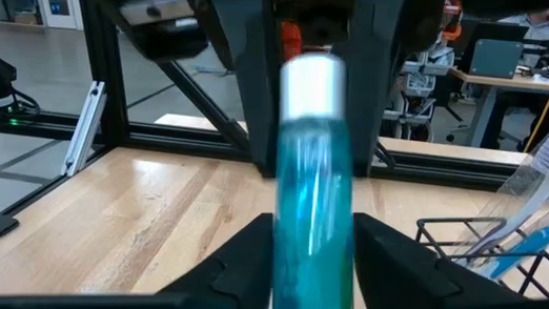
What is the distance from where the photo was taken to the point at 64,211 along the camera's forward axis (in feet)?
1.30

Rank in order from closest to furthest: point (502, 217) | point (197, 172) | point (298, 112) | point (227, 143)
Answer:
point (298, 112) < point (502, 217) < point (197, 172) < point (227, 143)

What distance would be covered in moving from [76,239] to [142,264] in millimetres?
86

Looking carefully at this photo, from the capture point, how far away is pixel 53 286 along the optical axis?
11.60 inches

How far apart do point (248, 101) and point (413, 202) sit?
16.28 inches

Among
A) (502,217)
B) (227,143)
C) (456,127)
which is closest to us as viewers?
(502,217)

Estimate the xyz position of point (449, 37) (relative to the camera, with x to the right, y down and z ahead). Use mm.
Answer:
(971, -650, 1875)

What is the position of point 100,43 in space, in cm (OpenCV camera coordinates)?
(-25.5, -16.2, 50.2)

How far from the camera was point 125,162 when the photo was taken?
52.5cm

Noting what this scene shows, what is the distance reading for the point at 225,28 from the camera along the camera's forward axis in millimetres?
112

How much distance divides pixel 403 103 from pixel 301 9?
2065 millimetres

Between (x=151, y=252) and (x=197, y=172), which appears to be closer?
(x=151, y=252)

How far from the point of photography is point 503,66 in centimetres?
181.5

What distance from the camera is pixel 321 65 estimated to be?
9.6 centimetres

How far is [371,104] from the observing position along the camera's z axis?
0.09m

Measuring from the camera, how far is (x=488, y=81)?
1.79 m

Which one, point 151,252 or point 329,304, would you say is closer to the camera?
point 329,304

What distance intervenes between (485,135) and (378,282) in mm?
2655

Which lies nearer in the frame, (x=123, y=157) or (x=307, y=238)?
(x=307, y=238)

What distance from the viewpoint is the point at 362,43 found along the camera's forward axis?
0.10 meters

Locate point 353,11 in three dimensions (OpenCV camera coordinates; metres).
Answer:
(0.024, -0.043, 0.101)

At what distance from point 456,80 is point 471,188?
1.70m

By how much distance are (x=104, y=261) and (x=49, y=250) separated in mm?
61
